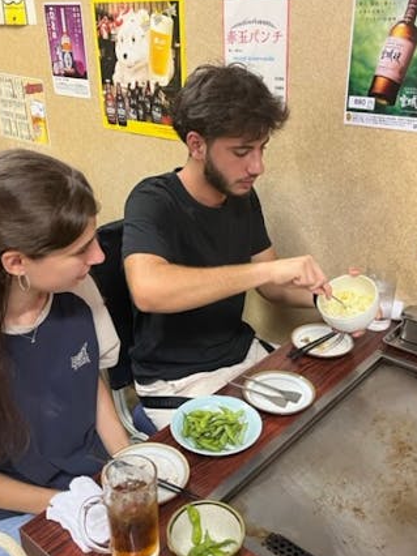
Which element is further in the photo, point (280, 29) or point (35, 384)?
point (280, 29)

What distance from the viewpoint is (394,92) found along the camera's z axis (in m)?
1.36

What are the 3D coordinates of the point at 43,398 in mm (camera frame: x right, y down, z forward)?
(-331, 243, 1139)

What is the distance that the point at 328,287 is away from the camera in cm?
133

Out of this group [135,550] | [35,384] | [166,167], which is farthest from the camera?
[166,167]

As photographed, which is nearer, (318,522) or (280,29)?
(318,522)

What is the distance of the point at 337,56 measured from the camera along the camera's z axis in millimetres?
1428

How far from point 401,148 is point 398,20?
282 mm

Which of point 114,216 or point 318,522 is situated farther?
point 114,216

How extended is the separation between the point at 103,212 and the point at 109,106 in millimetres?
440

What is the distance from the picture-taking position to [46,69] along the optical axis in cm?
230

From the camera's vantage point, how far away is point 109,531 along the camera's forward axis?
2.69 ft

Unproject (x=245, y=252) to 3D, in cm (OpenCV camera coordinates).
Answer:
(10, -7, 159)

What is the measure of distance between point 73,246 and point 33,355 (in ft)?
0.81

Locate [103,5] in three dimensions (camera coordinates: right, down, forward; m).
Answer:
(-0.35, -0.91, 1.92)

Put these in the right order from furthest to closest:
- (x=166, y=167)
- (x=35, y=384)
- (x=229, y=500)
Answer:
(x=166, y=167)
(x=35, y=384)
(x=229, y=500)

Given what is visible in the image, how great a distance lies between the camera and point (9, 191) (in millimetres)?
953

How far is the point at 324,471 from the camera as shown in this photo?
99 cm

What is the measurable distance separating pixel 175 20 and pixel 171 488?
1384 millimetres

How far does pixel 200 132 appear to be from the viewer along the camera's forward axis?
137 centimetres

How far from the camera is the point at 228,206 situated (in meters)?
1.52

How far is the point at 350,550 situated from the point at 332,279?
75 centimetres

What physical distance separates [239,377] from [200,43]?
103cm
